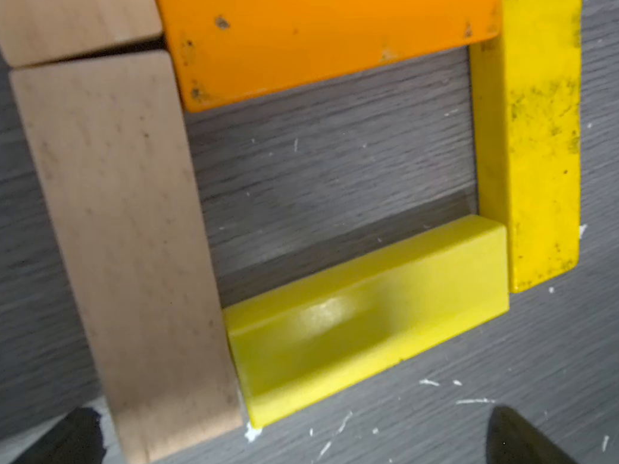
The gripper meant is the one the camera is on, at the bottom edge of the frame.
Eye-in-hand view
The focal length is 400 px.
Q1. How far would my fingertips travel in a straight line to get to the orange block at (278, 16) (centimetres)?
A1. 9.0

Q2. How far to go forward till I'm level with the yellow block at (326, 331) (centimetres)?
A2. 2.0

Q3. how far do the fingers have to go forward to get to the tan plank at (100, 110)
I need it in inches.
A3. 0.6

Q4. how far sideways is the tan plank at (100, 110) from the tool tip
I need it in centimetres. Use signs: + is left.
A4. +3.6

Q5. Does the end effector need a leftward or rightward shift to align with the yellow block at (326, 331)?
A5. right

